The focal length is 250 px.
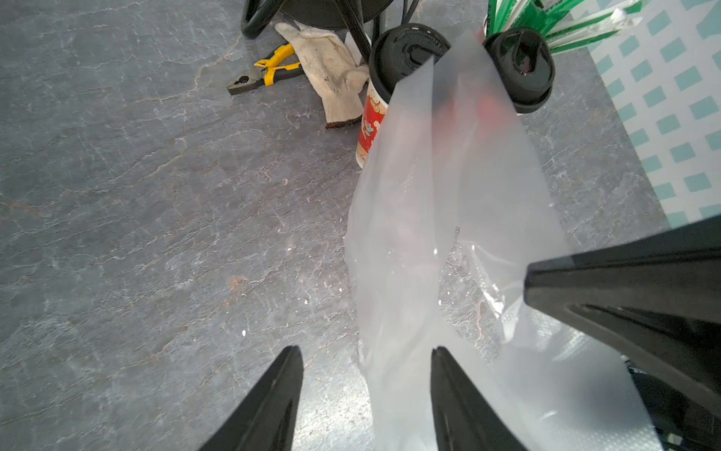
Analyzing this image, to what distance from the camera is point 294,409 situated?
0.310ft

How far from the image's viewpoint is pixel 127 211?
12.18 inches

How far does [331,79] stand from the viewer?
1.300ft

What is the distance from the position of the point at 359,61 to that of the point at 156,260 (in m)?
0.40

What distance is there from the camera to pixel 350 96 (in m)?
0.40

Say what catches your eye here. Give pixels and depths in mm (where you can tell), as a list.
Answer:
- white glove [331,70]: 400 mm
- draped film [429,219]

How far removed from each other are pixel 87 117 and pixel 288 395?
1.457 ft

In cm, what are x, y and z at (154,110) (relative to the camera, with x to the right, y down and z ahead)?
(-28.5, -13.9, 34.3)

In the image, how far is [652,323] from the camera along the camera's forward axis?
0.297 ft

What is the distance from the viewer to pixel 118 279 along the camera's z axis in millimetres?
292

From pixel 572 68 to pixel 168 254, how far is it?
816mm

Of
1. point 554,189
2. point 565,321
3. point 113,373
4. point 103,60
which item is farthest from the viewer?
point 554,189

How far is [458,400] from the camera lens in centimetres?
7.2

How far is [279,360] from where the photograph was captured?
0.08 metres

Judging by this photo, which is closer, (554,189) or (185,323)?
(185,323)

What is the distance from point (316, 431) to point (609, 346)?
1.010 feet

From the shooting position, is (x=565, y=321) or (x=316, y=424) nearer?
(x=565, y=321)

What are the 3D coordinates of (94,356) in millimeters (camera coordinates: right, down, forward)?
(-291, 139, 271)
